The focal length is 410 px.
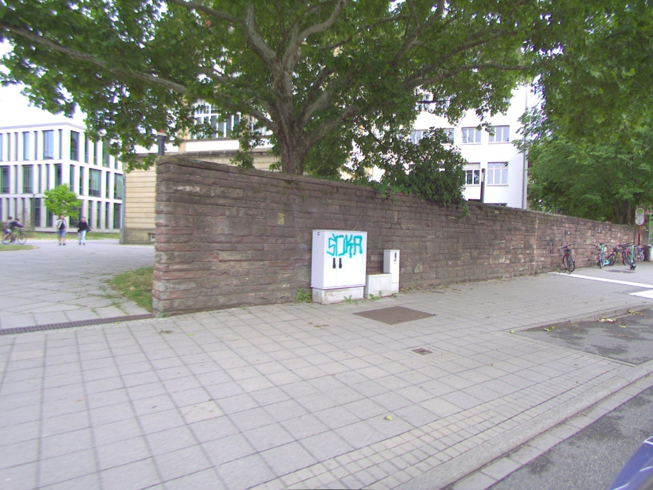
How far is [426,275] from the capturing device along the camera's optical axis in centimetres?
1039

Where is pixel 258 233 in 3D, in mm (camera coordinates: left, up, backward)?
(1182, 197, -7129)

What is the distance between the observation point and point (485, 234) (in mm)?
12332

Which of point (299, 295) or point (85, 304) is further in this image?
point (299, 295)

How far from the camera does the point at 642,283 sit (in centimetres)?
1321

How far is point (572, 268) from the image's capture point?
56.2ft

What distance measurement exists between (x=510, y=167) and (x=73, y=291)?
34.7m

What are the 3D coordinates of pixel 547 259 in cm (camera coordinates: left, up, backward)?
(-861, -56, -1567)

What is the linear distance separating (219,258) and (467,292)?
595 cm

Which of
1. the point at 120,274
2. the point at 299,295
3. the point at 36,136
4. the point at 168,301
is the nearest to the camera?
the point at 168,301

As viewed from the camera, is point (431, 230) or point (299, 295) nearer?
point (299, 295)

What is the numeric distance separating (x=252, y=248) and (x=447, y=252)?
6.07 m

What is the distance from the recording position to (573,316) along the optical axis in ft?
24.3

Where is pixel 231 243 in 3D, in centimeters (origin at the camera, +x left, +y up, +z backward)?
(159, 2, -679)

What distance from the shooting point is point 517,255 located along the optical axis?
13901mm

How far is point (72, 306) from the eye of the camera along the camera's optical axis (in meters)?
6.50

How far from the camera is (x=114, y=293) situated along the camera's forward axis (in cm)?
754

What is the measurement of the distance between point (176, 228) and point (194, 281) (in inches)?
33.7

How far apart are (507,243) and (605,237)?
11695 millimetres

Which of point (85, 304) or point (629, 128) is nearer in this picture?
point (85, 304)

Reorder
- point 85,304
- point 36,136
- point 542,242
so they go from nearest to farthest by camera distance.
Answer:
point 85,304, point 542,242, point 36,136

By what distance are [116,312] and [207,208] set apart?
6.74ft

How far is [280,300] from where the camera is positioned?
24.5ft
